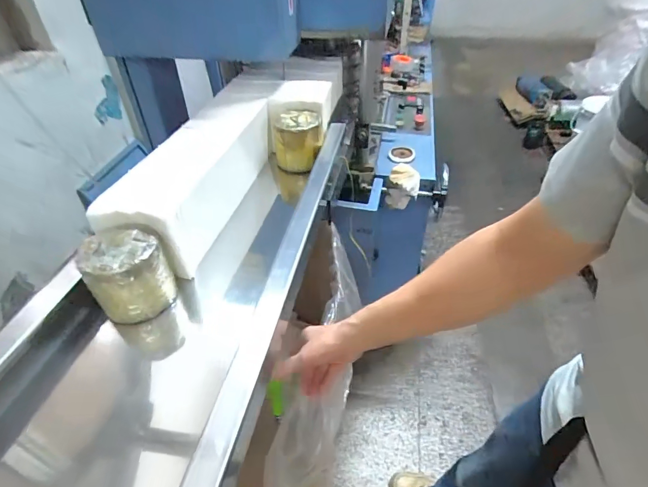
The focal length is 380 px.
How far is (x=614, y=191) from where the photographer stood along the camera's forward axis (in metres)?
0.279

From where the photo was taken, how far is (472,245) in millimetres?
439

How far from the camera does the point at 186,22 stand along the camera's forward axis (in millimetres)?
1012

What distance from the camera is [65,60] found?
4.312 feet

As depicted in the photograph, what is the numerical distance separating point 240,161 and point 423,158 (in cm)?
74.3

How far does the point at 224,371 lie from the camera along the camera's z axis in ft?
6.335

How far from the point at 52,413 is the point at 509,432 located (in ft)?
5.624

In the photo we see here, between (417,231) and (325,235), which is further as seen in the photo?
(417,231)

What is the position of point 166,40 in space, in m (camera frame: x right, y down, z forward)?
(-0.447, -0.573, 1.080)

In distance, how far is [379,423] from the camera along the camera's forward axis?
1.343 m

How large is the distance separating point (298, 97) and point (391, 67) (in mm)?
1017

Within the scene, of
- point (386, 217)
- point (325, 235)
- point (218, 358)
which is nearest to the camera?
point (325, 235)

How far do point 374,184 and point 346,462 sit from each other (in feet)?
2.936

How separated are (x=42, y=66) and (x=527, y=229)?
1529 millimetres

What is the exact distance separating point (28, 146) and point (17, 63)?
0.817 feet

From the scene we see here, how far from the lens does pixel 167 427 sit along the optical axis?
181.0 centimetres

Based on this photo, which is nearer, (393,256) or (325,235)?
(325,235)

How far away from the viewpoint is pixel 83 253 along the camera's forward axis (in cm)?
46.5

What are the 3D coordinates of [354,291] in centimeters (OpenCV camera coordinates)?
(6.8, 10.5, 84.2)

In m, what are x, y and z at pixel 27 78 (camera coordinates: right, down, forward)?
(-0.945, -0.526, 1.216)

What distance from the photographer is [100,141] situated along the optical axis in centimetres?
148.9

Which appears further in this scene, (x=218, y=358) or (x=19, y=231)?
(x=218, y=358)

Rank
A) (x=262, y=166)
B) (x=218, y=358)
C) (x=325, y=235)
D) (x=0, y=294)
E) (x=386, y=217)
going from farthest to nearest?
1. (x=218, y=358)
2. (x=0, y=294)
3. (x=386, y=217)
4. (x=325, y=235)
5. (x=262, y=166)
